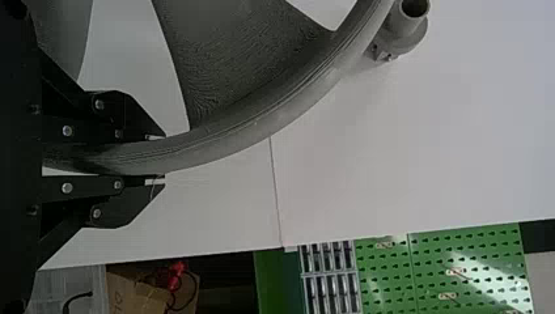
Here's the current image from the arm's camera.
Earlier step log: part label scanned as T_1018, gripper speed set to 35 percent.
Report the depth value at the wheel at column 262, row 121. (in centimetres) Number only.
11.2
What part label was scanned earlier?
T_1018
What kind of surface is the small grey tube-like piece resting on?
A plain white surface
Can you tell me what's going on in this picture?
A black gripper is at the rim of a large grey curved part over a white surface, with green perforated panels and a cardboard box beyond its edge.
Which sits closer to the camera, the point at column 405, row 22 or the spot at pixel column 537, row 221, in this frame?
point at column 405, row 22
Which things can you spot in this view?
Black gripper, grey curved part, small grey tube-like part, green perforated panels, cardboard box
